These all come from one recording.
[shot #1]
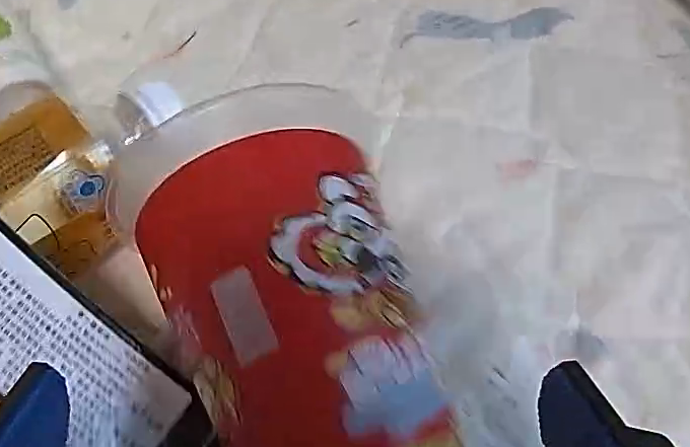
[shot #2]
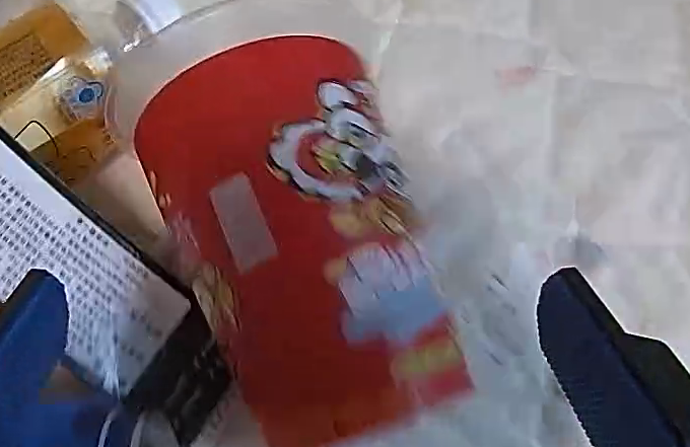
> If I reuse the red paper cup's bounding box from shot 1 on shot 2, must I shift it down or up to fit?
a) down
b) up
b
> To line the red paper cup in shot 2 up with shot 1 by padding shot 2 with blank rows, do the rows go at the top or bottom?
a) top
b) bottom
a
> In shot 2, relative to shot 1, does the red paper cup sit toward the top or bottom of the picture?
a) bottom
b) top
b
